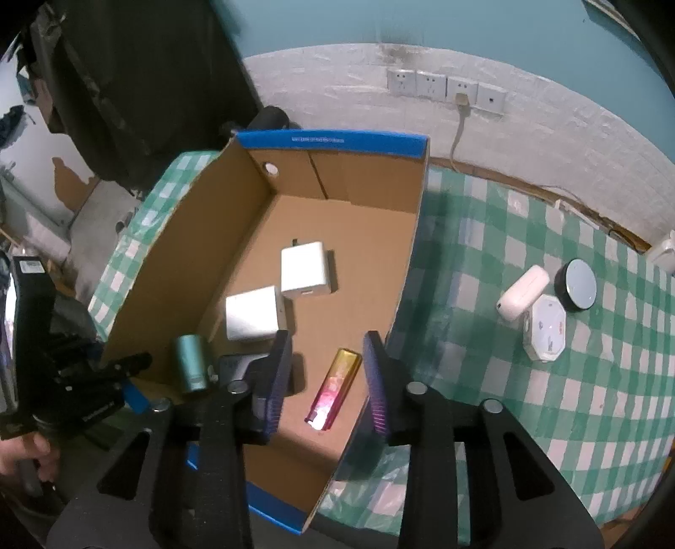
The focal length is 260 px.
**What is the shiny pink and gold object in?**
a cardboard box

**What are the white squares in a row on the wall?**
power outlets

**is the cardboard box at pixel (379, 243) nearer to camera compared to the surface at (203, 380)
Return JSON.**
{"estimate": false}

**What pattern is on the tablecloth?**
green and white checks

